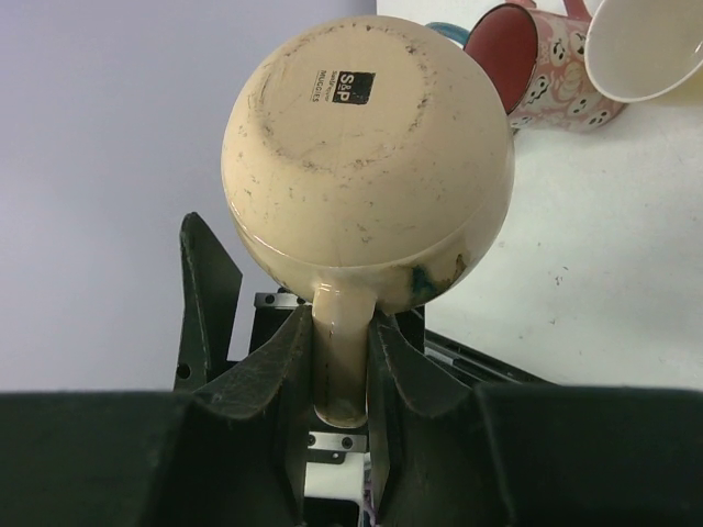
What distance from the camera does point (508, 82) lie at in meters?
0.33

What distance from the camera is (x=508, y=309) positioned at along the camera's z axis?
1.618ft

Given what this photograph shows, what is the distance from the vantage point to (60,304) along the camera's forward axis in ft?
1.93

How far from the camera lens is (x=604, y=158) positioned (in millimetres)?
375

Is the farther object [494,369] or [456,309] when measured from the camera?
[456,309]

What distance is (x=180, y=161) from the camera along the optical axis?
2.088 feet

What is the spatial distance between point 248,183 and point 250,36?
0.64 metres

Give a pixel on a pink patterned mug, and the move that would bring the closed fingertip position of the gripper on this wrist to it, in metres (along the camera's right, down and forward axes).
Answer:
(527, 66), offset (0.130, -0.158, 0.157)

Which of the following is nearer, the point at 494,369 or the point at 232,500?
the point at 232,500

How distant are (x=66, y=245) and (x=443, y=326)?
530 millimetres

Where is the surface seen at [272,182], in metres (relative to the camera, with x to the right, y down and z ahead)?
(-0.021, -0.021, 0.116)

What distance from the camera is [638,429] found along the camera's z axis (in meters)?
0.03

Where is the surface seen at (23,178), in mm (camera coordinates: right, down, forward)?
(-422, -108, 554)

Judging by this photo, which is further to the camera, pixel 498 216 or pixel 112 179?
pixel 112 179

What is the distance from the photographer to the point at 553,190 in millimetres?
426

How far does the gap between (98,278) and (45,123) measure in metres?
0.21

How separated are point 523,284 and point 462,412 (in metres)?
0.47

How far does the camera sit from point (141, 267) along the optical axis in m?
0.63
